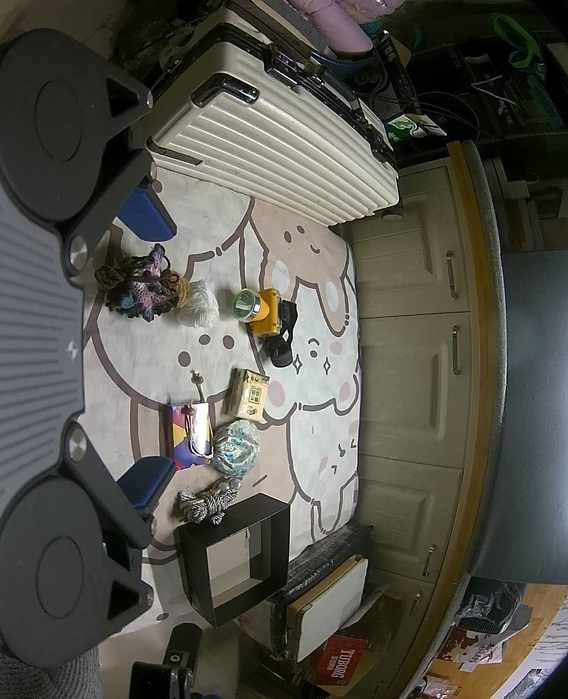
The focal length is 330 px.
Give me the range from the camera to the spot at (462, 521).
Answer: 45.6 cm
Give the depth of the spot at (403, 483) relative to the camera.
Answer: 58.2 cm
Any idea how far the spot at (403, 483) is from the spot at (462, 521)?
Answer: 15.5 cm
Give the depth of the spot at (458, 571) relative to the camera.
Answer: 42.5 cm
